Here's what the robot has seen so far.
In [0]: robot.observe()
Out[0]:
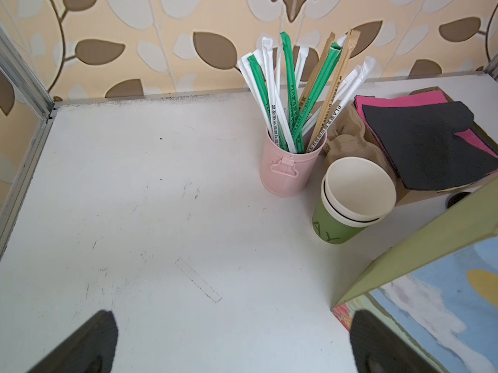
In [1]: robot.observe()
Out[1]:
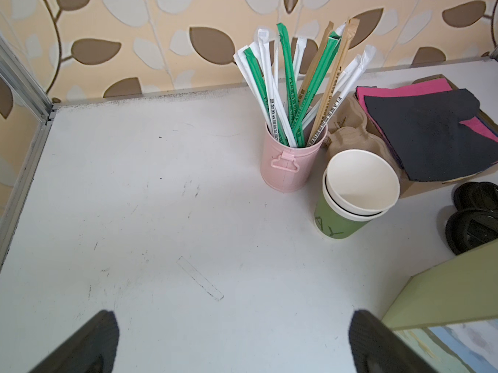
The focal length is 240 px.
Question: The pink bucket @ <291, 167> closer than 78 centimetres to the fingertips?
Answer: Yep

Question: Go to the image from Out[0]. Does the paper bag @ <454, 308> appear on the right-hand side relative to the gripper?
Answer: Yep

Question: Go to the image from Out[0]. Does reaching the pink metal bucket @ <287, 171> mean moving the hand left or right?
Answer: Right

